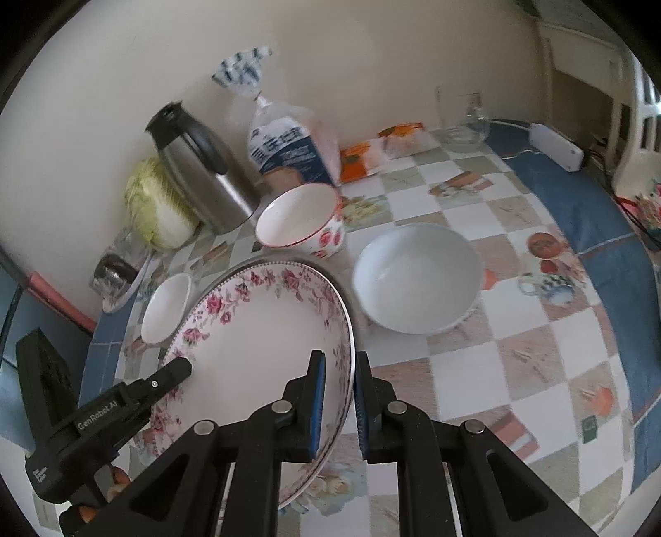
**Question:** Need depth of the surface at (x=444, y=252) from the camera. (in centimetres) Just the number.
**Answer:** 22.6

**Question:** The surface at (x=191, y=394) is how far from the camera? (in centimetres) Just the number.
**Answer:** 18.2

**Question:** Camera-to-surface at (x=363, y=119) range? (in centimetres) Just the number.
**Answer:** 42.9

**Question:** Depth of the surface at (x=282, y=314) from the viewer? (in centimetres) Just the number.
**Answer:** 18.6

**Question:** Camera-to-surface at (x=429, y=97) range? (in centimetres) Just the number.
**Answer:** 37.8

